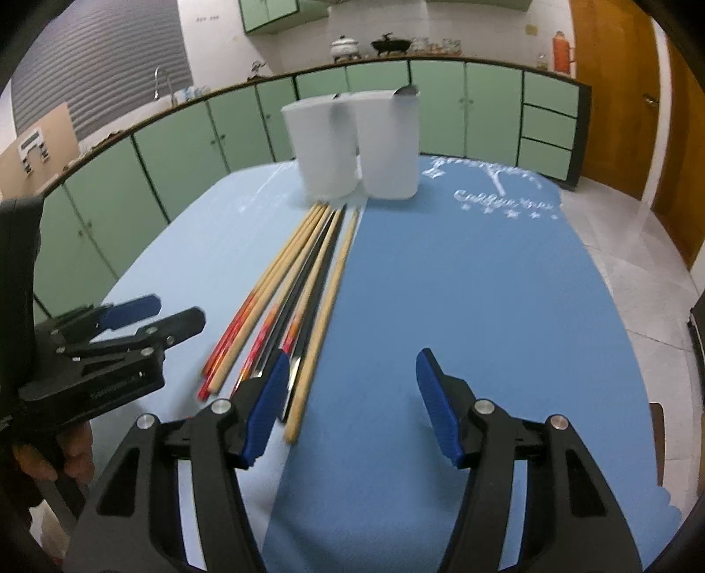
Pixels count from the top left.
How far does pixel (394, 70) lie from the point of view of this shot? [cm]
135.5 centimeters

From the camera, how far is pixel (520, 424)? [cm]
6.8 centimeters

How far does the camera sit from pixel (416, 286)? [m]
0.201 meters

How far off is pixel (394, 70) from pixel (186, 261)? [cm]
184.4 centimeters

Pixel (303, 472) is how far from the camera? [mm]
116 millimeters

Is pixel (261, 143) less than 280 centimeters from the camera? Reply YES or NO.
YES

